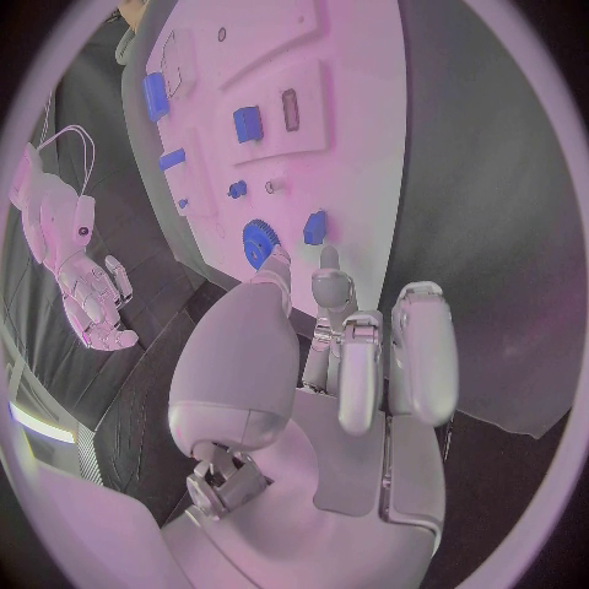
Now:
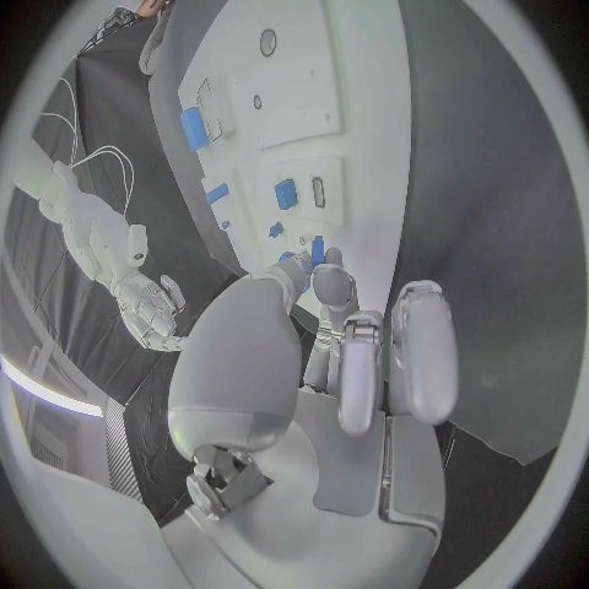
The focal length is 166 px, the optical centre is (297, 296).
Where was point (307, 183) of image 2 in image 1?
[275, 104]
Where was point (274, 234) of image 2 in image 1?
[235, 194]
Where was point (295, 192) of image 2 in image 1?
[260, 122]
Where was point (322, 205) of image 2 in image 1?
[295, 127]
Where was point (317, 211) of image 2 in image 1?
[288, 139]
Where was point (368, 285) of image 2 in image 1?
[361, 236]
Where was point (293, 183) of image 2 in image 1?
[258, 110]
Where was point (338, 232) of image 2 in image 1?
[316, 165]
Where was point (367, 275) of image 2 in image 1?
[359, 221]
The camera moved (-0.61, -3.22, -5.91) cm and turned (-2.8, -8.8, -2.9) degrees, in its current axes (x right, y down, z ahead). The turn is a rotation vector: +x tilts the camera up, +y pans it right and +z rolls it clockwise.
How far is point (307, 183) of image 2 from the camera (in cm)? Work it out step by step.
Same point in image 1: (275, 104)
Lens distortion: too large to triangulate
Depth ≈ 14.6 cm
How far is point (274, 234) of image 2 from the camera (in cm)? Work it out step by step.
Same point in image 1: (235, 194)
Lens distortion: too large to triangulate
Depth ≈ 22.4 cm
